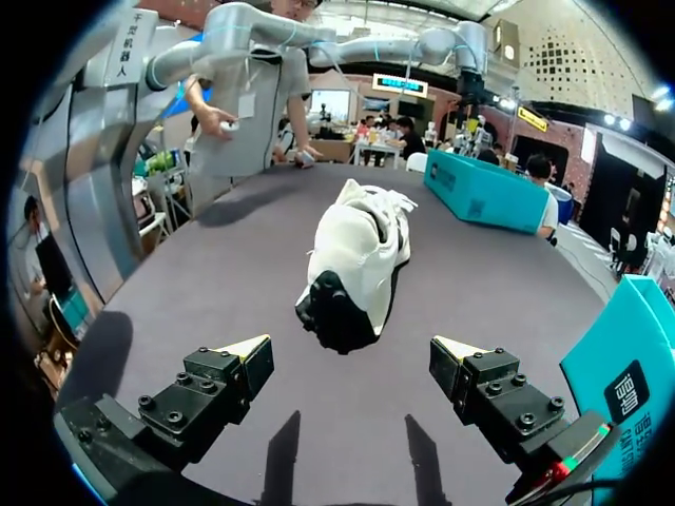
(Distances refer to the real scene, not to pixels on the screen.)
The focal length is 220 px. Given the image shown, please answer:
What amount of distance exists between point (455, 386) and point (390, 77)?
737.6 cm

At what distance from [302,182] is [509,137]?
21.660 feet

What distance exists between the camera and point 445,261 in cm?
34.1

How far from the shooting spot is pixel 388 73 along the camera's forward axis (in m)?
4.916

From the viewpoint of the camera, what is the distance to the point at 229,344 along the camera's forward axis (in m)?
0.184

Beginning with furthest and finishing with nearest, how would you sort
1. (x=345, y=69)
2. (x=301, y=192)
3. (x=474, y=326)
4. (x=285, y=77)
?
(x=345, y=69) → (x=285, y=77) → (x=301, y=192) → (x=474, y=326)

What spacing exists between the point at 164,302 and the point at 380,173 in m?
0.856

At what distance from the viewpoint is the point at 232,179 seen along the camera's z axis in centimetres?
80.7

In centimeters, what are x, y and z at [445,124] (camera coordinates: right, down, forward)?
(280.8, -405.5, 538.6)

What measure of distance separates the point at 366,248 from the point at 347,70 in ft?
24.622

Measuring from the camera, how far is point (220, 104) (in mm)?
575

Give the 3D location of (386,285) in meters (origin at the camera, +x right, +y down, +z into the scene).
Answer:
(0.033, 0.025, 0.211)

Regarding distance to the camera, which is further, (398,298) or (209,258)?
(209,258)

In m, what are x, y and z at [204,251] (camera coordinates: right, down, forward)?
(-0.247, -0.013, 0.310)

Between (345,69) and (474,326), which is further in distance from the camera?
(345,69)

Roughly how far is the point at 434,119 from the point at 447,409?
23.717 ft

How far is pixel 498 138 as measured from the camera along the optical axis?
4.653 metres

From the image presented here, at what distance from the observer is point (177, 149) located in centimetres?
140.2

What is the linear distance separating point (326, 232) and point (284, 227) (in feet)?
0.827

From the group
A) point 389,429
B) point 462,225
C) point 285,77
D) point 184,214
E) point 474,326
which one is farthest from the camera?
point 184,214

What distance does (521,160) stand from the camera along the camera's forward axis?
13.809 feet

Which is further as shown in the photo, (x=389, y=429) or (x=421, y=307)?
(x=421, y=307)

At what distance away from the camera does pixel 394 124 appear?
107.79 inches
